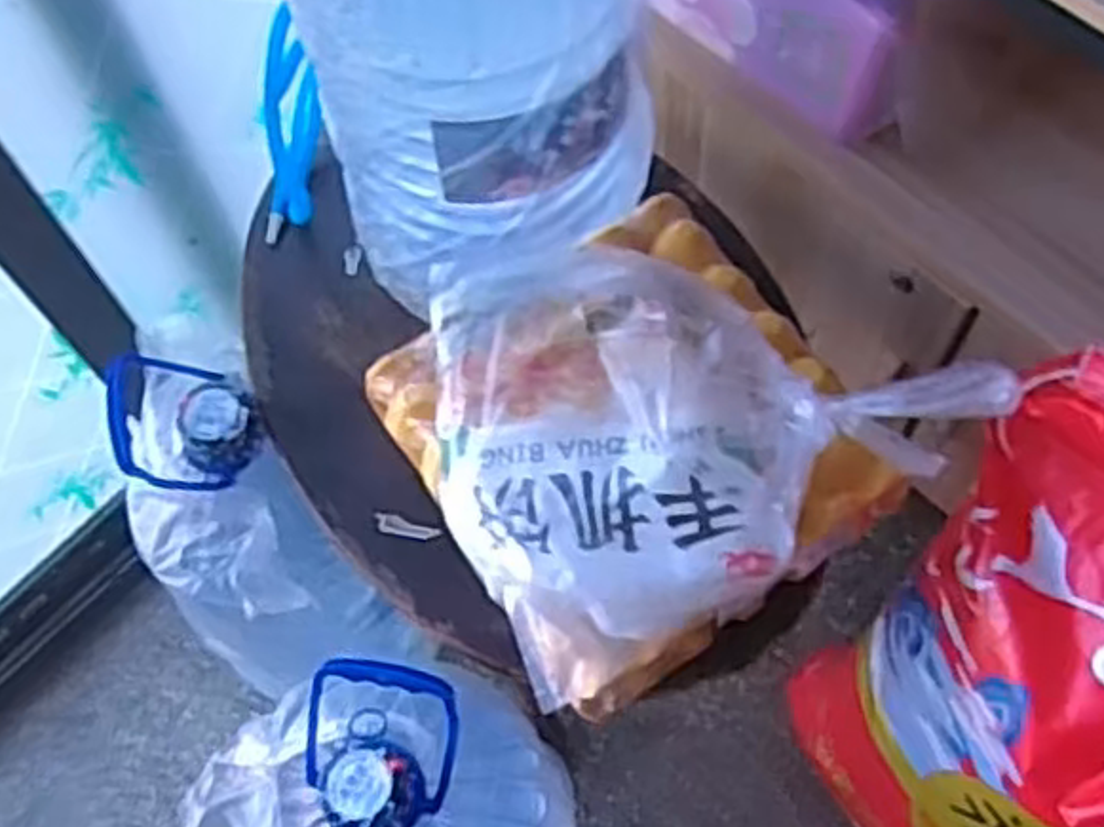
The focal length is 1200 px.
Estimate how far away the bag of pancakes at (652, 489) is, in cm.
82.6
